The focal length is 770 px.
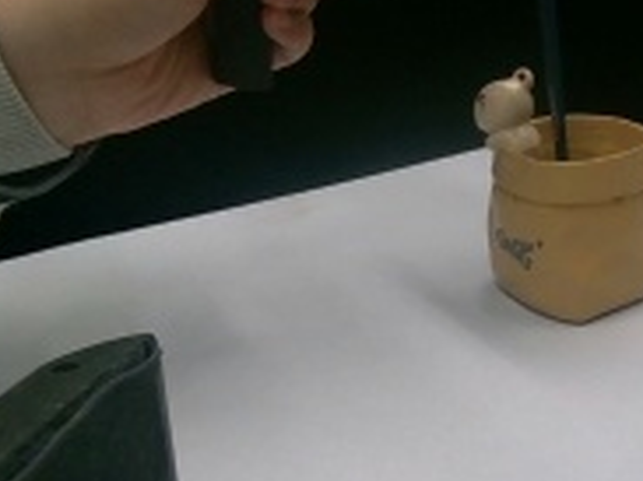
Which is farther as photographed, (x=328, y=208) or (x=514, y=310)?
(x=328, y=208)

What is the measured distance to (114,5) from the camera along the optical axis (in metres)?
0.29

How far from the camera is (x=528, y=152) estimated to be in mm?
353

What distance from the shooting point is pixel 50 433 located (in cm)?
7.1

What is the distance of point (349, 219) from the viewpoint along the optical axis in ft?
1.66

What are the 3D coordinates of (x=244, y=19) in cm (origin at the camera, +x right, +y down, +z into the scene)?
(-2.8, -8.7, 32.5)

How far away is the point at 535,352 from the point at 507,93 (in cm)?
11.6

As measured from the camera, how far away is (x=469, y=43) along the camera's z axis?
1140 mm

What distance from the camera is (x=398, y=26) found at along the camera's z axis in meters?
1.09

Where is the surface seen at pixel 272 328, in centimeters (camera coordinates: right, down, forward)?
(-2.2, 4.3, 37.6)

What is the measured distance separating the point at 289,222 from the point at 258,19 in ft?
0.66

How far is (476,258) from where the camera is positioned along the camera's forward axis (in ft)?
1.36

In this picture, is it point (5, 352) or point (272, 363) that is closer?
point (272, 363)

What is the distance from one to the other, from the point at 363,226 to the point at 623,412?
24.8 centimetres

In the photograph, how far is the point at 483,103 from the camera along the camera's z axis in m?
0.34

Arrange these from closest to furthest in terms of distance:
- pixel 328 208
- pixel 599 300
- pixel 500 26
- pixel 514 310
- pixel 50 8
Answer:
pixel 50 8 → pixel 599 300 → pixel 514 310 → pixel 328 208 → pixel 500 26

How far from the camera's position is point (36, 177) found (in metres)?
0.33

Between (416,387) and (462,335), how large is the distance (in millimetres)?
45

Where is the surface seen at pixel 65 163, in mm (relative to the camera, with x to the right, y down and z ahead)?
(-100, -30, 337)

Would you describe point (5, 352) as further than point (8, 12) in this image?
Yes

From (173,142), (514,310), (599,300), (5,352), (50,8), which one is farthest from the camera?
(173,142)

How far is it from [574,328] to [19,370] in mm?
253

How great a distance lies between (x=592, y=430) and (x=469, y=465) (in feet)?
0.16
